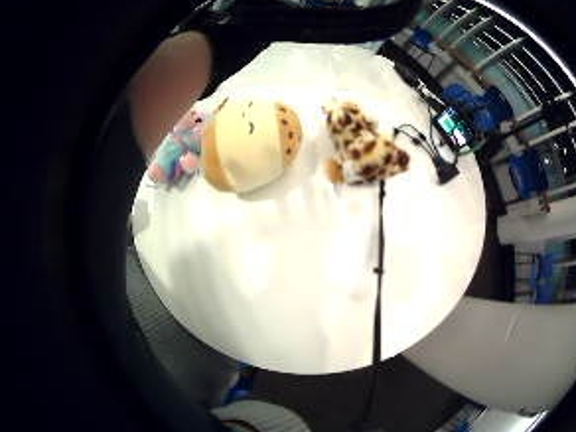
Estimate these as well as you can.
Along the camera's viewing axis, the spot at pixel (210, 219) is 9.8 inches out.
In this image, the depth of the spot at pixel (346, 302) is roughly 8.1 inches.
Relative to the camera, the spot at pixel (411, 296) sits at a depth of 7.8 inches.
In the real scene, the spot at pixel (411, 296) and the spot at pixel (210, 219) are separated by 14.3 inches, point to point.
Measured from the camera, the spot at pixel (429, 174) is 9.9 inches away.
